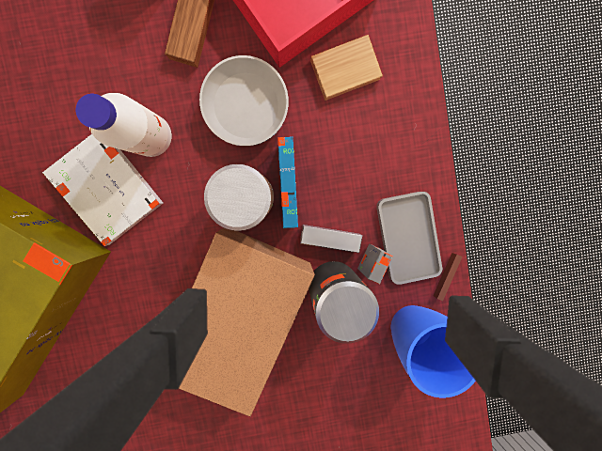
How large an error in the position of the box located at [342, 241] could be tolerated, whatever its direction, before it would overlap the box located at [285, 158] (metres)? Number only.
0.009
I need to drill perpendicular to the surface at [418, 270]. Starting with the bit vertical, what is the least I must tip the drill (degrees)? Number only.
1
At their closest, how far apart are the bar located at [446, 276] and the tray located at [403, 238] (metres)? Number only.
0.008
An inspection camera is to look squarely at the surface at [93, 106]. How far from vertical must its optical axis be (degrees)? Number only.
0
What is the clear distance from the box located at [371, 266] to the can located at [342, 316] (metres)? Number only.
0.007
